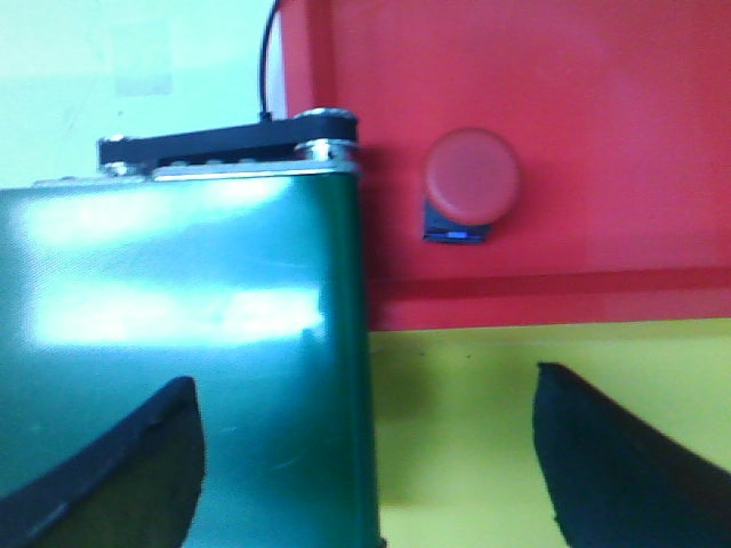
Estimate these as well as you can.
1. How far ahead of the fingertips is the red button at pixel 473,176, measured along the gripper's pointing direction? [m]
Close to 0.114 m.
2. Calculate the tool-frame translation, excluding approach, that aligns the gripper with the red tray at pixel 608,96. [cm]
The gripper should go 12.4 cm right and 4.7 cm up.
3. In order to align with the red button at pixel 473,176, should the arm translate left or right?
The red button at pixel 473,176? right.
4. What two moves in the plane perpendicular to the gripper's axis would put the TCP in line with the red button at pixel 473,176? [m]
Shift 0.039 m right and 0.026 m up.
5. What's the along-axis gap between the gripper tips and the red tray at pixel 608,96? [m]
Estimated 0.210 m.
